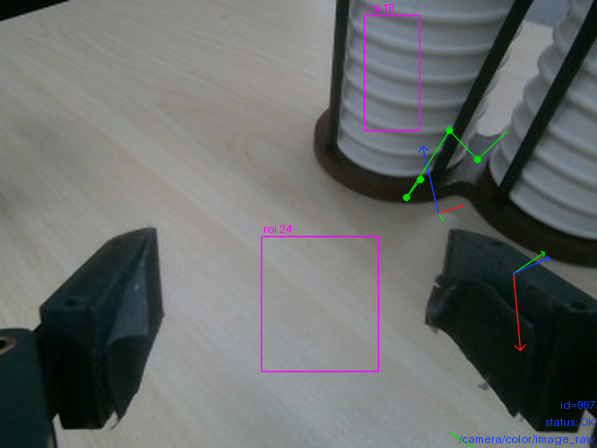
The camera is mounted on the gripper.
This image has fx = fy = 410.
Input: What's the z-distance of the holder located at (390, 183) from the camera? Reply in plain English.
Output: Measured from the camera, the holder located at (390, 183) is 9.6 in away.
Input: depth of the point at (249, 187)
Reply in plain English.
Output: The z-distance from the camera to the point at (249, 187) is 10.1 in.
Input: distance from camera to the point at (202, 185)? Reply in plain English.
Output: The depth at the point at (202, 185) is 10.1 in.
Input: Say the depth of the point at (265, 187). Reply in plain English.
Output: The distance between the lens and the point at (265, 187) is 10.2 in.
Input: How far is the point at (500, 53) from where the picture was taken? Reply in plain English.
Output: The distance between the lens and the point at (500, 53) is 7.5 in.
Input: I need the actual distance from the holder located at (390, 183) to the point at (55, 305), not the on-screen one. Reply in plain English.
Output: Taking depth into account, the holder located at (390, 183) and the point at (55, 305) are 8.2 in apart.
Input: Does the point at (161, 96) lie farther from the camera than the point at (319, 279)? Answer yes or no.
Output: yes
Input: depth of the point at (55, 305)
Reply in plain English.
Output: The distance between the camera and the point at (55, 305) comes out to 2.4 in.
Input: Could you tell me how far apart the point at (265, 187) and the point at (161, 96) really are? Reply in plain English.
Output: The point at (161, 96) lies at a distance from the point at (265, 187) of about 5.8 in.
